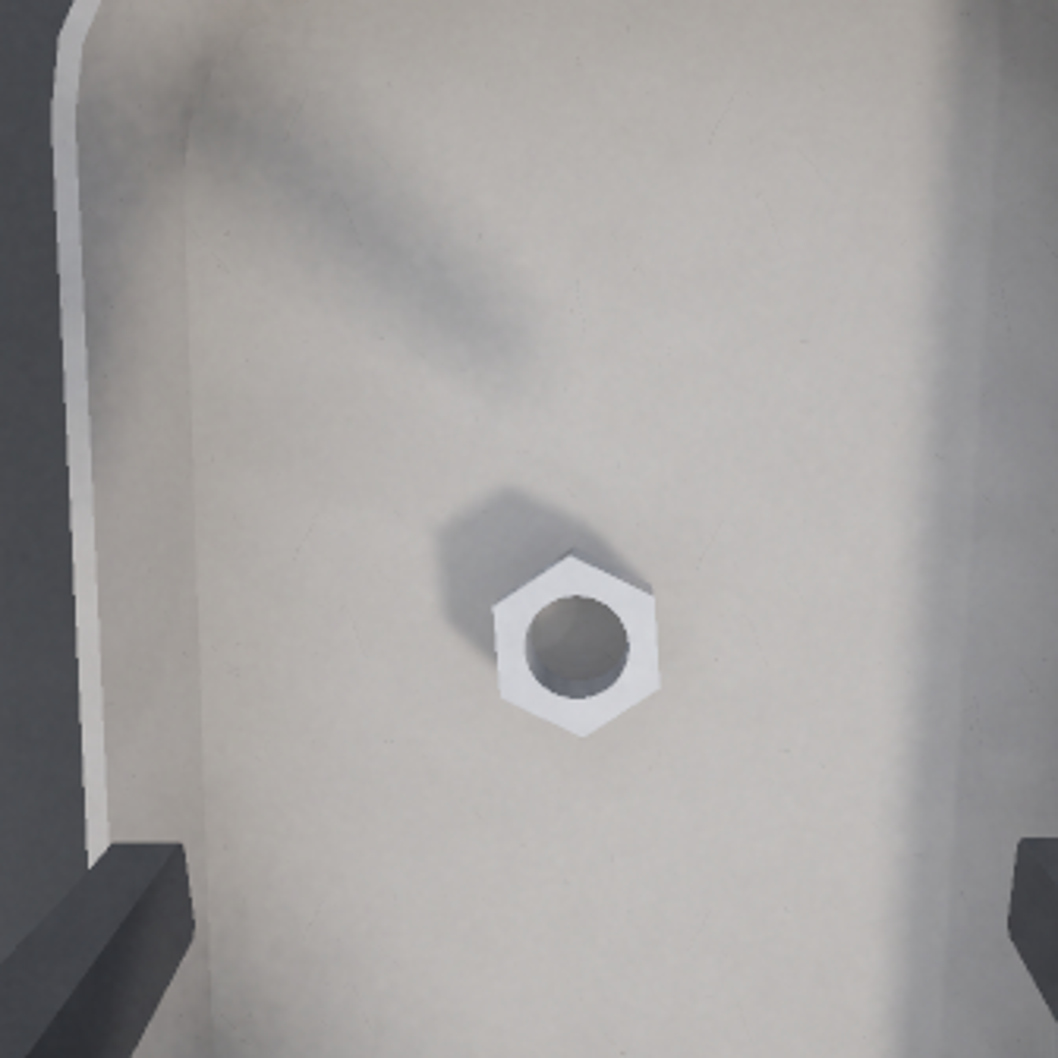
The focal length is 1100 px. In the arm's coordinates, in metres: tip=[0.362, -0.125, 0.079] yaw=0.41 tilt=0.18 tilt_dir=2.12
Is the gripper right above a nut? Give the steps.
Nut: pixel (555, 688)
Where the gripper would land: (607, 705)
Error right in the image ≈ -0.008 m
Error up in the image ≈ 0.005 m
Image right, in the arm's axes = (cos(yaw), sin(yaw)) = (cos(0.41), sin(0.41)) = (0.917, 0.399)
Image up, in the arm's axes = (-sin(yaw), cos(yaw)) = (-0.399, 0.917)
Move = error right · image right + error up · image up = -0.008 · (0.917, 0.399) + 0.005 · (-0.399, 0.917) = (-0.009, 0.001) m
New position = tip + move = (0.362, -0.125) + (-0.009, 0.001) = (0.353, -0.124) m
Distance to move = √((-0.009)² + 0.001²) = 0.009 m
Lined up (within 0.02 m)? 0.009 < 0.02, so yes
